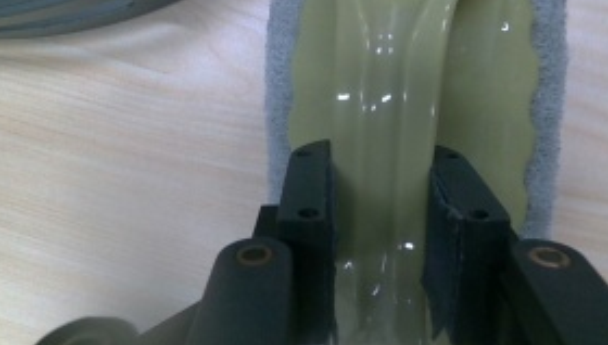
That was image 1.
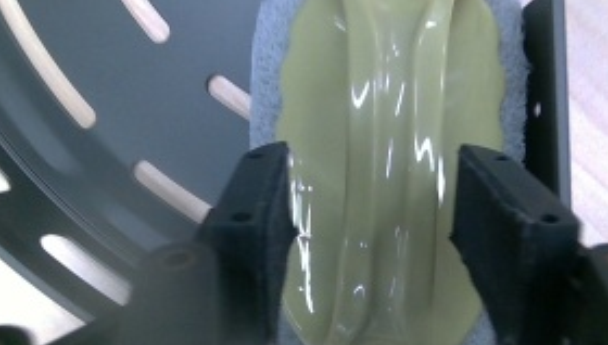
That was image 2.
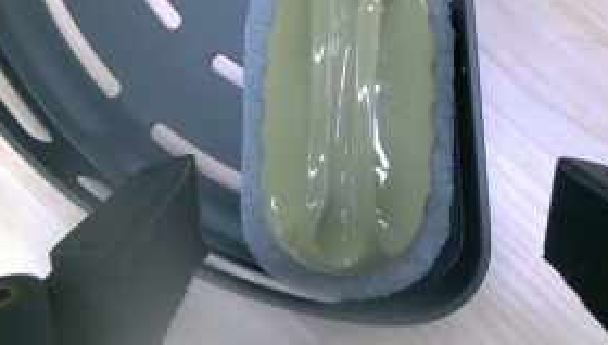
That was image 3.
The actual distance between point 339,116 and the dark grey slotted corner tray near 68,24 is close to 140 mm.
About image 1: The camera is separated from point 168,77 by 190 mm.
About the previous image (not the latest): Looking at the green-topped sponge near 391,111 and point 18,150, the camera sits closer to the green-topped sponge near 391,111.
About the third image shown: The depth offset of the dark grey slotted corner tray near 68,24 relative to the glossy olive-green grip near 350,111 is 60 mm.
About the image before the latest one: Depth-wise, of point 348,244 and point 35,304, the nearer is point 348,244.
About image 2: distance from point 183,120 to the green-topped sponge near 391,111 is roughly 94 mm
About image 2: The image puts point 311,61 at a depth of 108 mm.
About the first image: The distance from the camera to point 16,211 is 209 mm.
